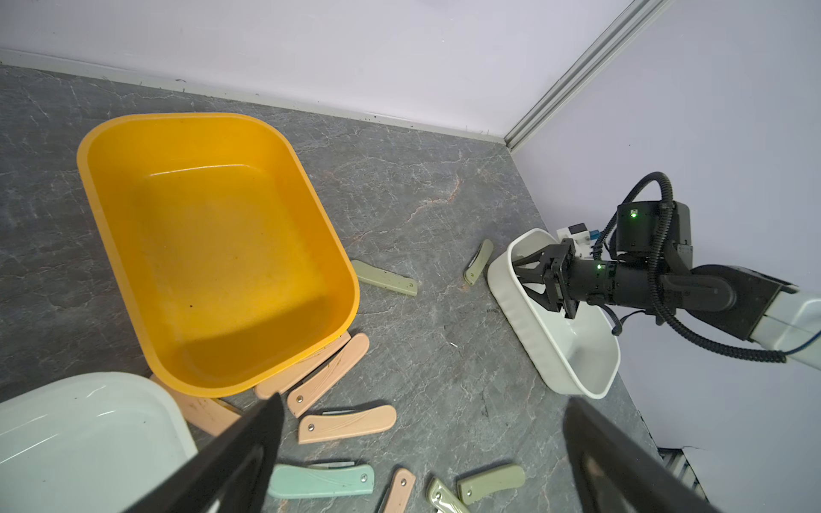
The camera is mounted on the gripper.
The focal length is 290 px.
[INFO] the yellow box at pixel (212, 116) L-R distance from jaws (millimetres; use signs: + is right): -202
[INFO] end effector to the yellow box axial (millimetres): 253
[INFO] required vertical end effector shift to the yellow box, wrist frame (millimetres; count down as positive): -72
